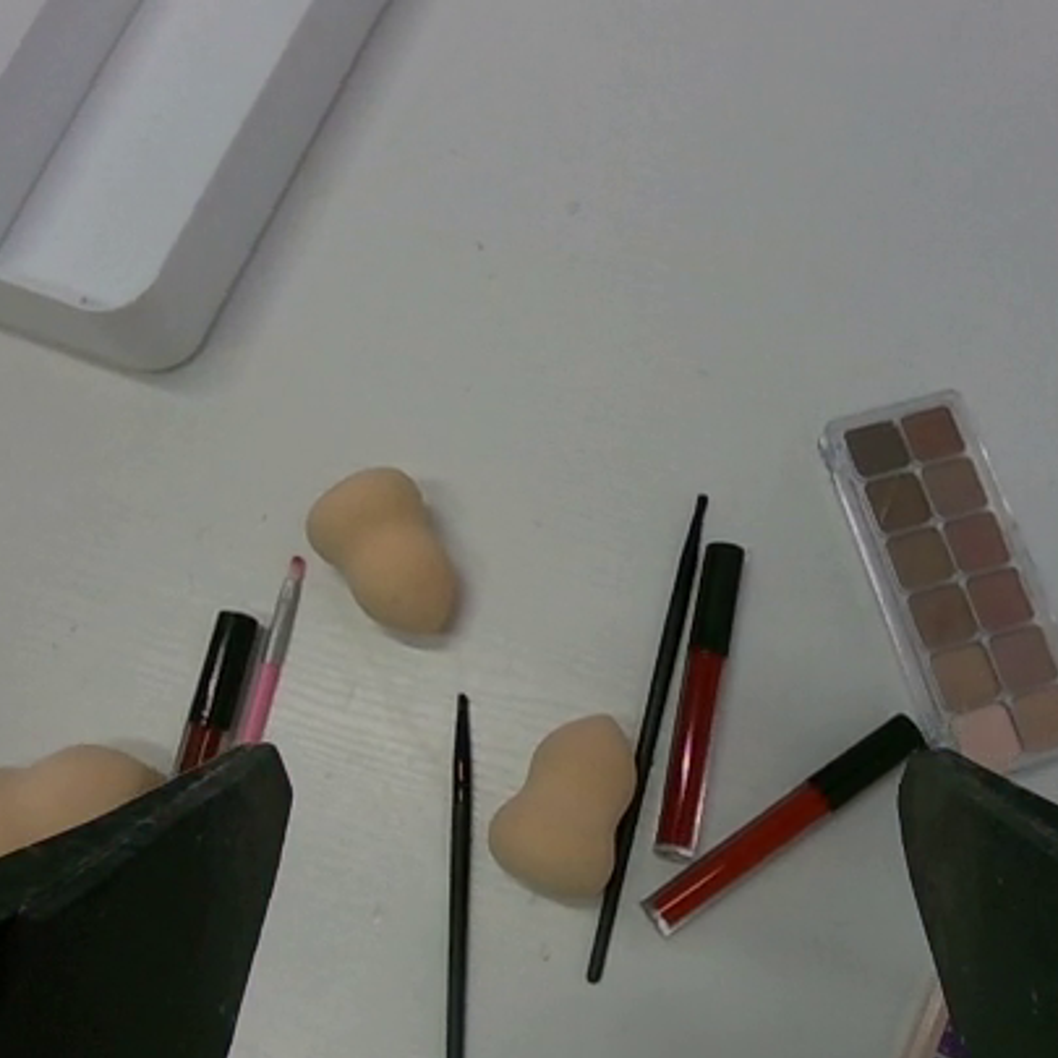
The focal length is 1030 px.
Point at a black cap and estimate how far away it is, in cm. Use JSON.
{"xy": [876, 756], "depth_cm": 32.0}
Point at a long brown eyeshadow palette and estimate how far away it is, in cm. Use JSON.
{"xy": [988, 664], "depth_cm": 33.6}
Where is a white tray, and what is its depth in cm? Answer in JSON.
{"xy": [64, 171], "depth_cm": 38.8}
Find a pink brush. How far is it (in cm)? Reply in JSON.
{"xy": [257, 719], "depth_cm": 33.3}
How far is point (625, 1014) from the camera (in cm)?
31.0
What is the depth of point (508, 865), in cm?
30.3
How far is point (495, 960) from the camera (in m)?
0.314
